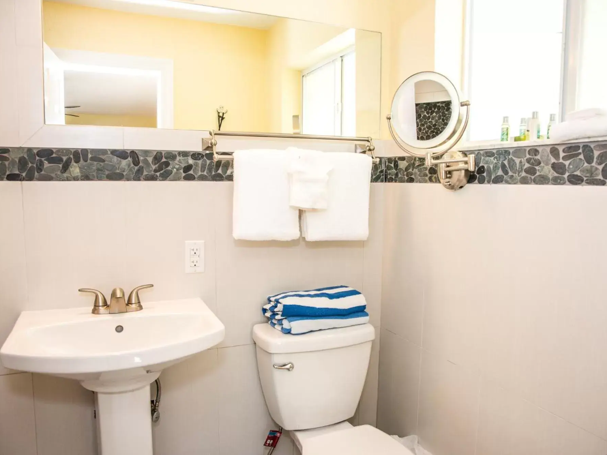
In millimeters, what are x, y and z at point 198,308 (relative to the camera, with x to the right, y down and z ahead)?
(-357, 277, 1620)

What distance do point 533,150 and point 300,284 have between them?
977 millimetres

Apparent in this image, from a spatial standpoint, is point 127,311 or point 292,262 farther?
point 292,262

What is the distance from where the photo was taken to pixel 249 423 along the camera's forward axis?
6.08 ft

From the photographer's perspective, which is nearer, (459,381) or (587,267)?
(587,267)

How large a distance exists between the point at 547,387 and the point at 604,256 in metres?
0.40

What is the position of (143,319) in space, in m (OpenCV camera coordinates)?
(-0.52, 0.30, 1.53)

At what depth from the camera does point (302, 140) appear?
1869 mm

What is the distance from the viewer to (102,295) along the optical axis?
1.54 m

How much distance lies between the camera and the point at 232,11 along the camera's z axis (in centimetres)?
172

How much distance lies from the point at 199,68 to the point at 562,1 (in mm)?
1236

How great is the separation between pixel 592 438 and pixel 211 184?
4.46 feet

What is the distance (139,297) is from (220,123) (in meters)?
0.68

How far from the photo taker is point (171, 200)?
5.48 ft

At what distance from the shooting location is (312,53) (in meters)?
1.86

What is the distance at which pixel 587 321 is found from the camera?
3.83 ft

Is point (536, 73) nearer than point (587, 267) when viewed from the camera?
No

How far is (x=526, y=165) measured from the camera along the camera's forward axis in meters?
1.33

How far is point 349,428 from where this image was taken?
5.64 ft

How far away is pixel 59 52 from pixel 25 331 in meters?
0.87

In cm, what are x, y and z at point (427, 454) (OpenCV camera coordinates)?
(46, 84, 175)
